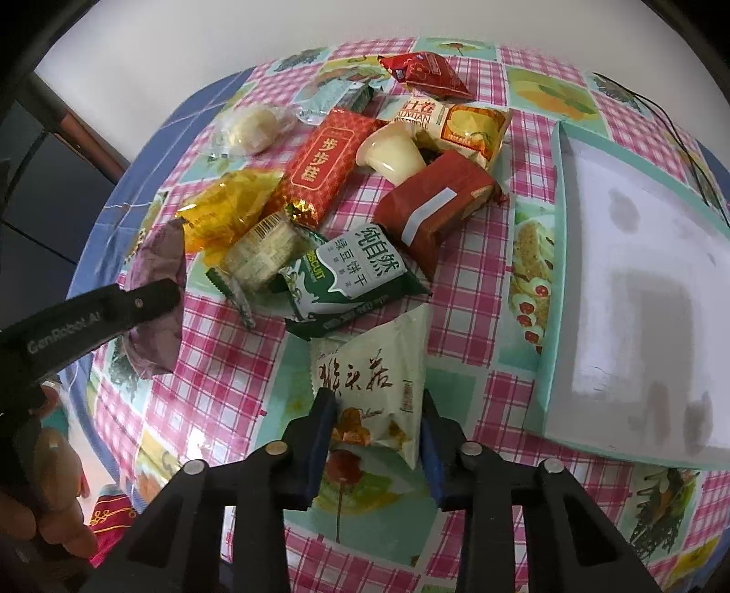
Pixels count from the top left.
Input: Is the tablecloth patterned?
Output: Yes, with checks and pictures.
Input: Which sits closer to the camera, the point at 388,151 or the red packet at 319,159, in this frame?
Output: The point at 388,151, by the look of it.
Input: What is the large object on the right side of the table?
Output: It is a shallow white tray or board with a pale green rim.
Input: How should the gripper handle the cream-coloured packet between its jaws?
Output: Grip it gently to avoid crushing the contents.
